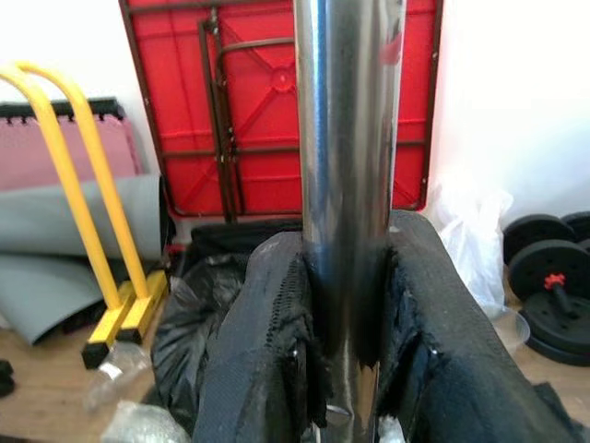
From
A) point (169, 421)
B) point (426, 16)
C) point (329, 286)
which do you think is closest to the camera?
point (329, 286)

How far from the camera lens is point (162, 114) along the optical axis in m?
1.171

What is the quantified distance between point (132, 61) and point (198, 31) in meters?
0.298

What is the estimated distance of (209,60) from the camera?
104.3 cm

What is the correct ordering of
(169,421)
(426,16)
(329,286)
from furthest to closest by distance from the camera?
1. (426,16)
2. (169,421)
3. (329,286)

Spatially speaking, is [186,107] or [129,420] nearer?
[129,420]

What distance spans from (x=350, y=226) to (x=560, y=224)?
127.4cm

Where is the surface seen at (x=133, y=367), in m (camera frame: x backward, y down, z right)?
(-0.949, 0.378, -0.407)

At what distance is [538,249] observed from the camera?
980 millimetres

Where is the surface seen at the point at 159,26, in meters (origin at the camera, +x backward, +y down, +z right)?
(-1.062, -0.542, -0.381)

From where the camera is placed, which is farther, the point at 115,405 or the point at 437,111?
the point at 437,111

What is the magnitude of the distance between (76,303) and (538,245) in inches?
50.58

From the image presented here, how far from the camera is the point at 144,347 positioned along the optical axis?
3.428 feet

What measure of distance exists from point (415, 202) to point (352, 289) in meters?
1.199

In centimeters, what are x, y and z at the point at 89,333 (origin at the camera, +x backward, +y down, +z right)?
(-112.4, 34.6, -61.2)

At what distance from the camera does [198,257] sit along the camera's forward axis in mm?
972

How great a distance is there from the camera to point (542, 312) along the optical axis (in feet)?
3.089

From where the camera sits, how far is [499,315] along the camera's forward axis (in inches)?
39.06

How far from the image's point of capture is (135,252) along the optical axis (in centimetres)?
110.4

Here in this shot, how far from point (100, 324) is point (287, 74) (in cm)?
89.0

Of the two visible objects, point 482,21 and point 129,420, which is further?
point 482,21

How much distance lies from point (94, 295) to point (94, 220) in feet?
0.781

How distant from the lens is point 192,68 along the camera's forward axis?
1104 mm
